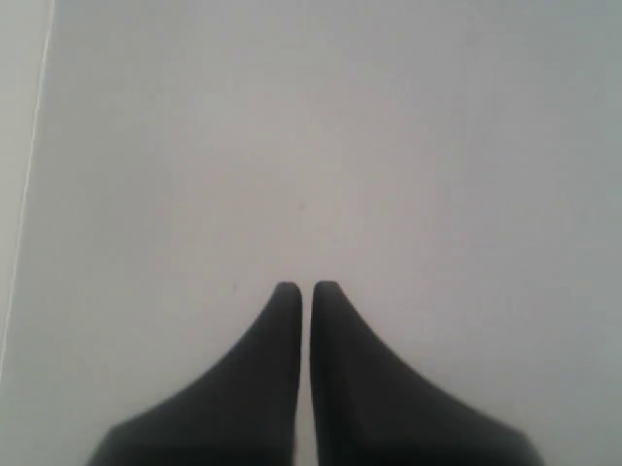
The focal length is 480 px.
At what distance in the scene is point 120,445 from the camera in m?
0.05

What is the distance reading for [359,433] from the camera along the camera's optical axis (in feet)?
0.18

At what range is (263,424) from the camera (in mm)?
58

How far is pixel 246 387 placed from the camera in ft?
0.23

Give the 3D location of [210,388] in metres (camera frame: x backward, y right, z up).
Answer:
(-0.068, -0.014, -0.025)

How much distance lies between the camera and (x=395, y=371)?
0.07 metres

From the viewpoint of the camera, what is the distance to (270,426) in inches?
2.30

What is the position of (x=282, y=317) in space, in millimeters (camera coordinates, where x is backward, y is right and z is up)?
(-95, -6, -21)

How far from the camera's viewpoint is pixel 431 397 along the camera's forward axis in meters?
0.07

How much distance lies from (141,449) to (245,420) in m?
0.01

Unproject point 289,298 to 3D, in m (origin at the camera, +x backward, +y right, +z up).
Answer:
(-0.106, -0.005, -0.019)

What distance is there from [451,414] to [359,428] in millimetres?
13

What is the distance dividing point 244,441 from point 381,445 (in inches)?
0.58

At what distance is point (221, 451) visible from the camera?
0.162 ft

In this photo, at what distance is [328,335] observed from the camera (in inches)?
3.52
